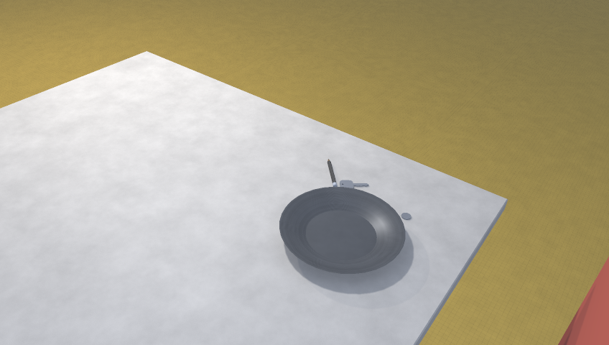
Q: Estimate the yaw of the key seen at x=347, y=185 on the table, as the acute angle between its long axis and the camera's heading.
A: 86°
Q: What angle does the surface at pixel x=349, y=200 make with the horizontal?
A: 25°
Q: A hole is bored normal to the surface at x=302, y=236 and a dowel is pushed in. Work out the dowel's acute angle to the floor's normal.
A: 19°
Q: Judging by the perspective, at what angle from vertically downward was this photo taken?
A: 53°
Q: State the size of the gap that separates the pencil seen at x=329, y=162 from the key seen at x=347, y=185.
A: 0.6 cm
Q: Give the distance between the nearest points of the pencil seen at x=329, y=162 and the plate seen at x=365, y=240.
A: 3.0 cm
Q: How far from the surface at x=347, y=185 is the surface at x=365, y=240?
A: 15.6 cm
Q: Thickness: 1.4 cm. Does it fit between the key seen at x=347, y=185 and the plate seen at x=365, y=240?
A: yes
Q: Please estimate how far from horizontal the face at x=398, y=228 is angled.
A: 25°
